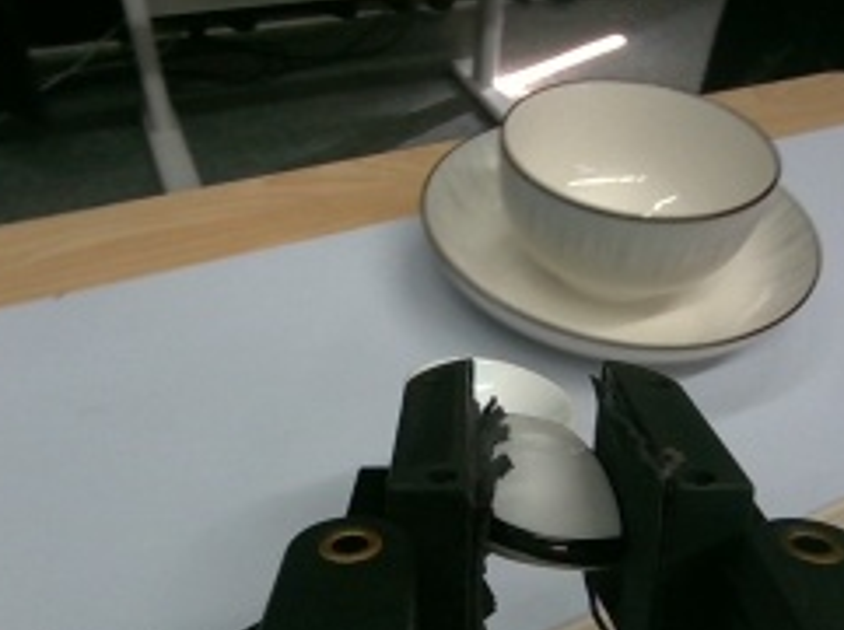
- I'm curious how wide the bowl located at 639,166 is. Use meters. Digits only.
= 0.109
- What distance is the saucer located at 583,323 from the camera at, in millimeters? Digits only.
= 317
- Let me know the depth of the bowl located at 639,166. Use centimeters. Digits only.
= 35.7
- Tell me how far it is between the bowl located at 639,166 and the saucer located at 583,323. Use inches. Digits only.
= 3.7
